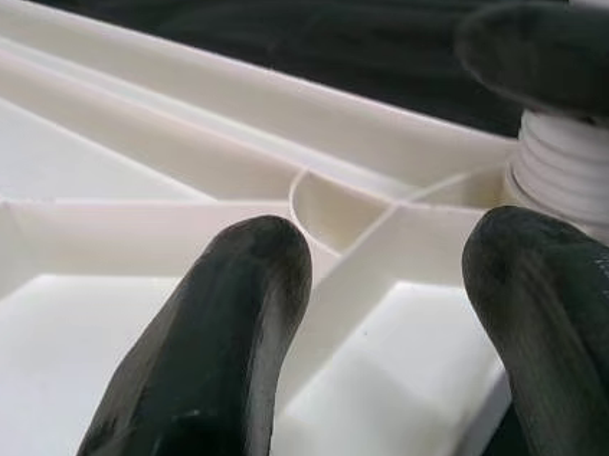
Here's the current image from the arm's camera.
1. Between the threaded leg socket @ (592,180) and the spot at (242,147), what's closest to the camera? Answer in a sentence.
In the comparison between the threaded leg socket @ (592,180) and the spot at (242,147), the closer to the camera is the threaded leg socket @ (592,180).
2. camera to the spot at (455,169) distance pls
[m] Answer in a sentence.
Relative to the camera, the spot at (455,169) sits at a depth of 0.184 metres.
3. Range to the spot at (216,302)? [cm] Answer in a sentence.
Measured from the camera, the spot at (216,302) is 6.9 centimetres away.
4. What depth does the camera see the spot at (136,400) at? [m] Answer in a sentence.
Along the camera's viewing axis, the spot at (136,400) is 0.061 metres out.
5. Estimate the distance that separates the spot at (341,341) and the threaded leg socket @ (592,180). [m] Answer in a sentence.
The actual distance between the spot at (341,341) and the threaded leg socket @ (592,180) is close to 0.078 metres.
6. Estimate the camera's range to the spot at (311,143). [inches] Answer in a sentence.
Measured from the camera, the spot at (311,143) is 8.7 inches away.
